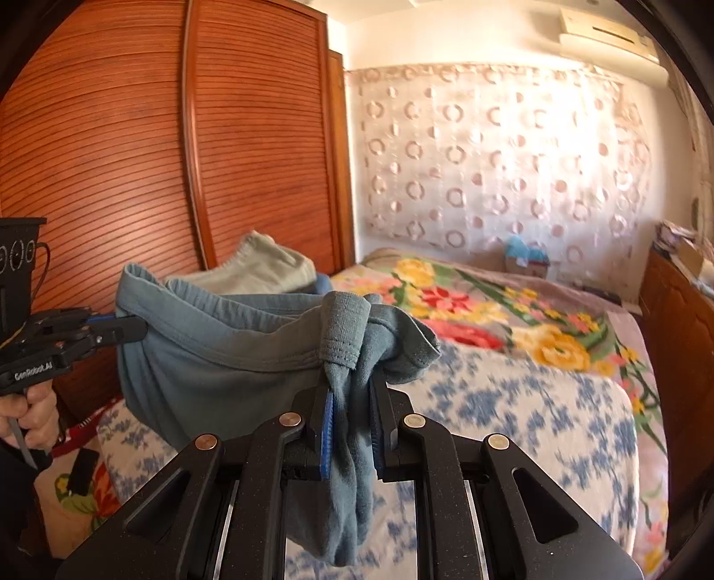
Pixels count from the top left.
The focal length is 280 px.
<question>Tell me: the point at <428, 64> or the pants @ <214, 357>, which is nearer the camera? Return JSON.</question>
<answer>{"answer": "pants @ <214, 357>"}</answer>
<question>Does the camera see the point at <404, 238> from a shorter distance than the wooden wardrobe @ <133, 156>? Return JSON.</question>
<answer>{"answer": false}</answer>
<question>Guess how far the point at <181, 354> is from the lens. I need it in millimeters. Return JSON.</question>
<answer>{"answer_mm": 142}</answer>
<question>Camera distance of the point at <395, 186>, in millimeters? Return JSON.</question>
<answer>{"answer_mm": 2064}</answer>
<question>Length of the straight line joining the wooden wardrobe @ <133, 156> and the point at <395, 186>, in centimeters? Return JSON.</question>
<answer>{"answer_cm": 188.1}</answer>
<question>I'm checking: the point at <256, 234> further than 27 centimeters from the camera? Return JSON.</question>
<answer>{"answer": true}</answer>
